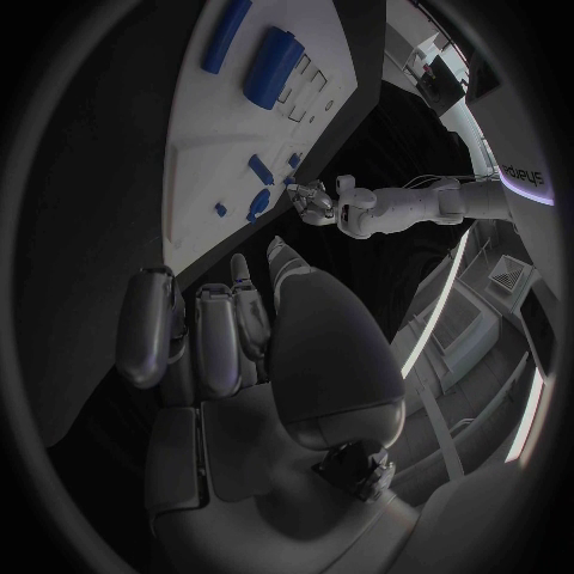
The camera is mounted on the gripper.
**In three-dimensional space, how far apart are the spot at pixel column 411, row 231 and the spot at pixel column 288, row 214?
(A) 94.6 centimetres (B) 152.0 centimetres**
A

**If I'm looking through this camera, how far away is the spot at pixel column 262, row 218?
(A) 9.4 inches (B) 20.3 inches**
B

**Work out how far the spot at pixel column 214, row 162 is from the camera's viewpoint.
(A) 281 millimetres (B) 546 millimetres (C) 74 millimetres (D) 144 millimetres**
D

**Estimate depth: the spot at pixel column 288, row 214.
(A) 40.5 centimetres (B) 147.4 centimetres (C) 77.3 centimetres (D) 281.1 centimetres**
C

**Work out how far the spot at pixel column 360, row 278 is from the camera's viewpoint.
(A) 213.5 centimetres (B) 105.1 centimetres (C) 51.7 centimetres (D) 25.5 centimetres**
B

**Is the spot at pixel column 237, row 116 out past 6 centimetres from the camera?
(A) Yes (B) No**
A

